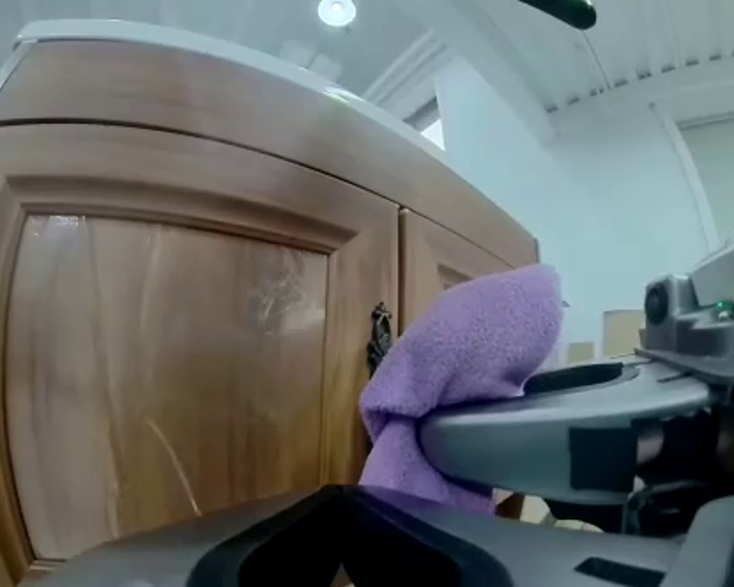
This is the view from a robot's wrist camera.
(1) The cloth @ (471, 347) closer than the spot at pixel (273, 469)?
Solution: yes
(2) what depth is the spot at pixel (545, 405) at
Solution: 7.3 centimeters
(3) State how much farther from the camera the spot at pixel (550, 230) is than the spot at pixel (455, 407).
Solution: 212.1 centimeters
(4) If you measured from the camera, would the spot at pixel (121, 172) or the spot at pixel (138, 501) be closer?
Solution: the spot at pixel (138, 501)
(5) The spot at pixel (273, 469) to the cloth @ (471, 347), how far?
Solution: 12.0 centimeters
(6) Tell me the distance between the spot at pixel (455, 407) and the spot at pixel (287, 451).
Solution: 9.6 centimeters
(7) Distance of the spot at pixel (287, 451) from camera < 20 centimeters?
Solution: yes
